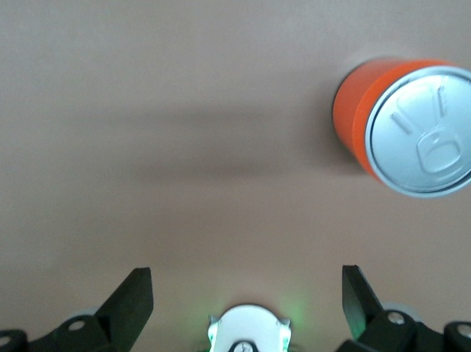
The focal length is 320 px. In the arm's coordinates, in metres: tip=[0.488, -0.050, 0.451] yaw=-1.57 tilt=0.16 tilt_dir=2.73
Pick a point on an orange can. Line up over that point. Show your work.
Orange can: pixel (419, 121)
Where the gripper would land: (276, 121)
Gap right in the image ≈ 0.181 m
Gap up in the image ≈ 0.035 m
Image right, in the arm's axes = (cos(yaw), sin(yaw)) = (cos(-1.57), sin(-1.57)) = (0.001, -1.000)
Image up, in the arm's axes = (-sin(yaw), cos(yaw)) = (1.000, 0.001)
Move = gap right * image right + gap up * image up = 0.181 * (0.001, -1.000) + 0.035 * (1.000, 0.001) = (0.035, -0.181) m
Target = tip + move = (0.488, -0.050) + (0.035, -0.181) = (0.523, -0.231) m
Length of the move = sqrt(0.035^2 + (-0.181)^2) = 0.184 m
Lined up already (within 0.02 m)? 0.184 >= 0.02, so no
